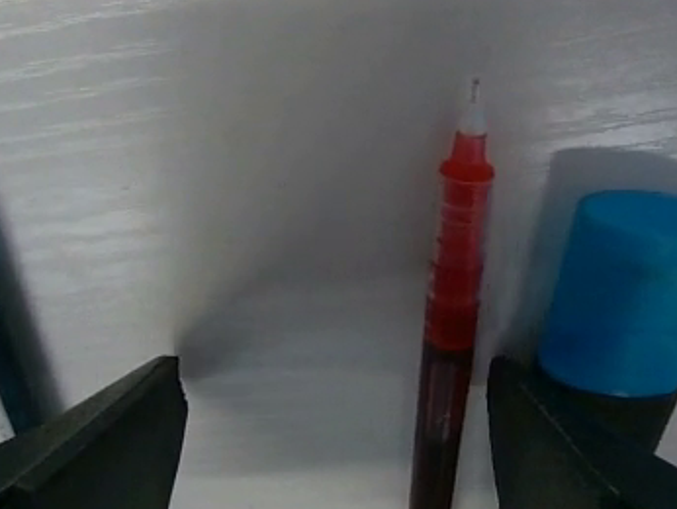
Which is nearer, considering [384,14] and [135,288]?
[384,14]

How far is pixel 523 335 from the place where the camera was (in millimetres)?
145

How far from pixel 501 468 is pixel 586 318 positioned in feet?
0.097

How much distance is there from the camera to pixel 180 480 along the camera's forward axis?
0.168m

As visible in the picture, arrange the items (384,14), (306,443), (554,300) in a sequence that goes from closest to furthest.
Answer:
(384,14) → (554,300) → (306,443)

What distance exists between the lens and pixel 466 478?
0.164m

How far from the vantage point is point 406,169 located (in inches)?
5.06

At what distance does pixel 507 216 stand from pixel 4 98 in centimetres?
8.5

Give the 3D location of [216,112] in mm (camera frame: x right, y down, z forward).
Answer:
(-20, -23, 125)

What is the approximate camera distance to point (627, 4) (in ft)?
0.372

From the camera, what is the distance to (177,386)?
0.141 metres

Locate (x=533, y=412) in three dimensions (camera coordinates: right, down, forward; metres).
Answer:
(0.029, 0.024, 0.113)

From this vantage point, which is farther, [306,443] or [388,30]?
[306,443]

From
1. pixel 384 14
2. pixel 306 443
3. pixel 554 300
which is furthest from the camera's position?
pixel 306 443

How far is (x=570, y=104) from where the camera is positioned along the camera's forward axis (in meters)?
0.122

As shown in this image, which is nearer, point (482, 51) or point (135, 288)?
point (482, 51)

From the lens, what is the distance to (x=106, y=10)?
118 mm

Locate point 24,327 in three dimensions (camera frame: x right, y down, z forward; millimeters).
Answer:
(-60, 14, 148)

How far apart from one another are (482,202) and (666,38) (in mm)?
37

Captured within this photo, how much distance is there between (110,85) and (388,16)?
45mm

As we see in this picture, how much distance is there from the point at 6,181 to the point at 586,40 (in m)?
0.098

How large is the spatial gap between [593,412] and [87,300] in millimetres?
95

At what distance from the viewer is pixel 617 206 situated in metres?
0.125
